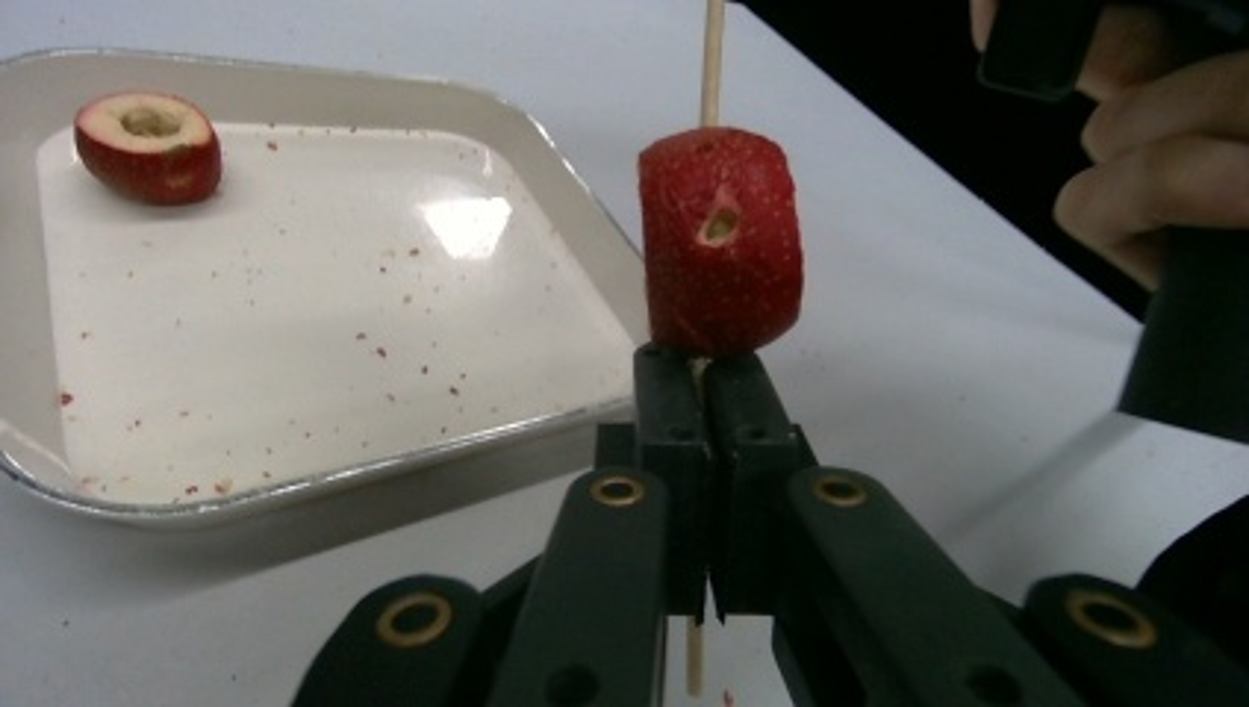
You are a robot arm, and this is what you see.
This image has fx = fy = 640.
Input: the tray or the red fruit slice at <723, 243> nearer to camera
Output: The red fruit slice is closer.
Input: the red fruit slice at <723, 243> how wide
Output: 21 mm, roughly.
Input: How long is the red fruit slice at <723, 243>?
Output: That's around 32 mm.
